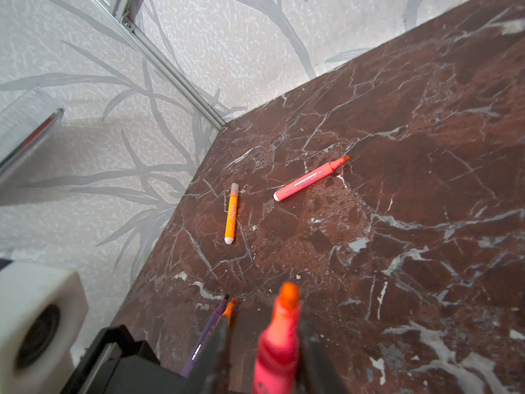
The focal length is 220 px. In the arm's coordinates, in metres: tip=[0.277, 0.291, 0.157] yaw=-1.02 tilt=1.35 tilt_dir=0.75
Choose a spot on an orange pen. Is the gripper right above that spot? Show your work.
Orange pen: at (231, 223)
Where the gripper would land: (380, 379)
Offset right in the picture ≈ -0.169 m
Offset up in the picture ≈ 0.228 m
Picture right, in the arm's axes = (cos(yaw), sin(yaw)) = (cos(-1.02), sin(-1.02)) = (0.523, -0.852)
Picture up, in the arm's axes = (-sin(yaw), cos(yaw)) = (0.852, 0.523)
Move = offset right · picture right + offset up · picture up = -0.169 · (0.523, -0.852) + 0.228 · (0.852, 0.523) = (0.106, 0.263) m
New position = tip + move = (0.277, 0.291) + (0.106, 0.263) = (0.383, 0.554) m
Length of the move = √(0.106² + 0.263²) = 0.284 m
Lined up (within 0.02 m)? 0.284 ≥ 0.02, so no
